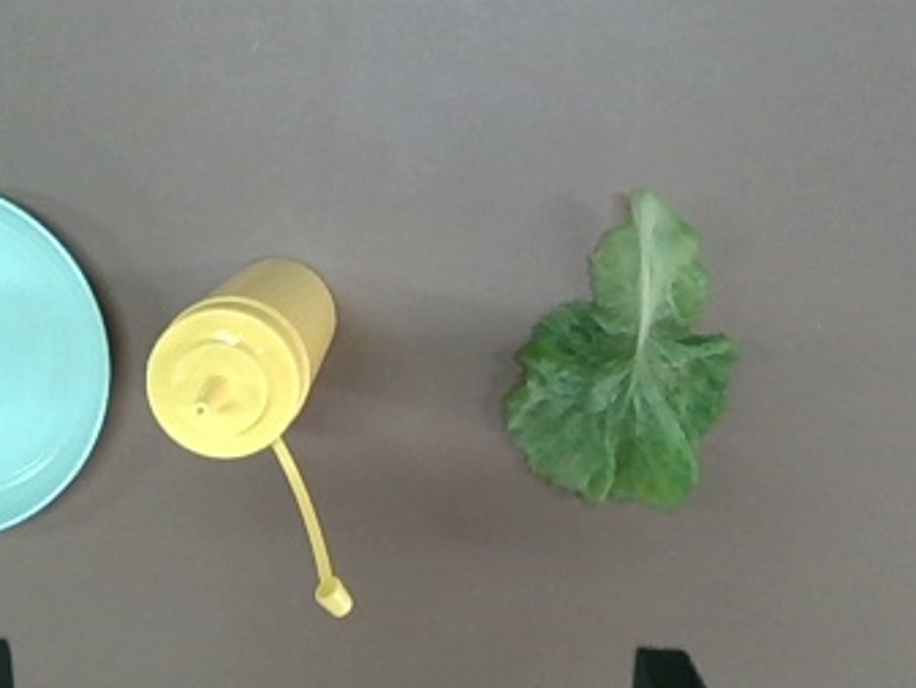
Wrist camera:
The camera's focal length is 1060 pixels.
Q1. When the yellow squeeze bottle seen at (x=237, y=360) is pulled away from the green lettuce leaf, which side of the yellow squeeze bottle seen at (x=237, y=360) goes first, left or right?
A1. left

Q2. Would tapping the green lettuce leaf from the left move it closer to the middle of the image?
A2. no

